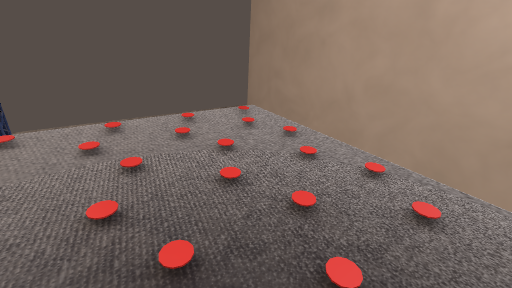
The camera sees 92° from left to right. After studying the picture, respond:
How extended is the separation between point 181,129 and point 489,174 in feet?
5.958

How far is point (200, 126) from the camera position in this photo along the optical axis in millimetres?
951

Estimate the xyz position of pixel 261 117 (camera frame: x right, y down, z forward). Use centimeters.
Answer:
(2.5, -11.8, 109.9)

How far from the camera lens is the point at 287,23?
2.621m

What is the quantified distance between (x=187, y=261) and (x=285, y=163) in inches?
16.11

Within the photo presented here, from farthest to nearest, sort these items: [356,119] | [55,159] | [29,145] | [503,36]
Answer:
[356,119]
[503,36]
[29,145]
[55,159]

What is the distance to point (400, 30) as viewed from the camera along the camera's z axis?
1.750 metres

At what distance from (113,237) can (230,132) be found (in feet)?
1.798

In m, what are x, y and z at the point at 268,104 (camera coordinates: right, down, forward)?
(0.160, -0.506, 3.155)

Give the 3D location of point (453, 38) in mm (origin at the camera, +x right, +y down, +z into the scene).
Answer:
(1216, -650, 1518)

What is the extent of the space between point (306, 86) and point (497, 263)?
2305mm

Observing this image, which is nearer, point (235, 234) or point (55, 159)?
point (235, 234)

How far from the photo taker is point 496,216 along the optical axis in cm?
53.0

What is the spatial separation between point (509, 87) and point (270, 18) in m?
2.218

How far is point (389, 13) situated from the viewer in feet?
5.864

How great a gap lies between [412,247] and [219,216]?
0.355 meters

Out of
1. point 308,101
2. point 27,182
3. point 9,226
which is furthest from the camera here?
point 308,101

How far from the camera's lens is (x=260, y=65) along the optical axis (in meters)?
3.137

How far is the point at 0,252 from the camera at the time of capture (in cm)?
38.3

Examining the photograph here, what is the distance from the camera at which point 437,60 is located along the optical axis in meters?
1.606

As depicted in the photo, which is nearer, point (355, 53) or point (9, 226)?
point (9, 226)

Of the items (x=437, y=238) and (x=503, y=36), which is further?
(x=503, y=36)

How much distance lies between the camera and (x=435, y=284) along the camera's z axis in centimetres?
37.1
